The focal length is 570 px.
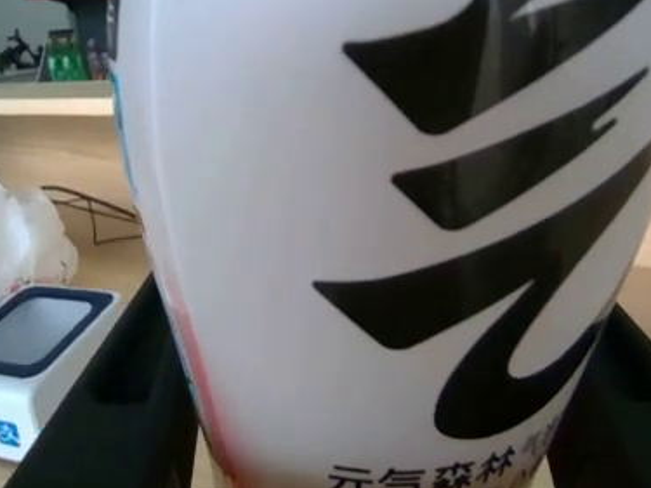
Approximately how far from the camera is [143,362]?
87 mm

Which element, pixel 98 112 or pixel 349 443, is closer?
pixel 349 443

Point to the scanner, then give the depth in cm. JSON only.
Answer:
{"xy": [11, 372], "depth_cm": 36.0}

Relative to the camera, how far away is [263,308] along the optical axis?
0.063 meters

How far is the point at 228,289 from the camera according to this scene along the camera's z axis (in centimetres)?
6.3

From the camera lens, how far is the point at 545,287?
0.064 metres

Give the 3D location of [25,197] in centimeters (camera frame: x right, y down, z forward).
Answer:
(-31.5, -4.9, 59.1)

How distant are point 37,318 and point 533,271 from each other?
42.2 centimetres

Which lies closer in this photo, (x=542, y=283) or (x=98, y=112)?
(x=542, y=283)

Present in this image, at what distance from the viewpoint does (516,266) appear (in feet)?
0.201

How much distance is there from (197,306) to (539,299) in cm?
3.9

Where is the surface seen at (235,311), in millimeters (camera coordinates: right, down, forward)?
(-10, 8, 64)

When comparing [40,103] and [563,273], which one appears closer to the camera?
[563,273]

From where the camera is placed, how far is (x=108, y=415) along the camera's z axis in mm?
75

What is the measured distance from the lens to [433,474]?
75 mm

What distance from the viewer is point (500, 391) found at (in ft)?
0.230

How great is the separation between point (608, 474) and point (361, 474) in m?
0.033
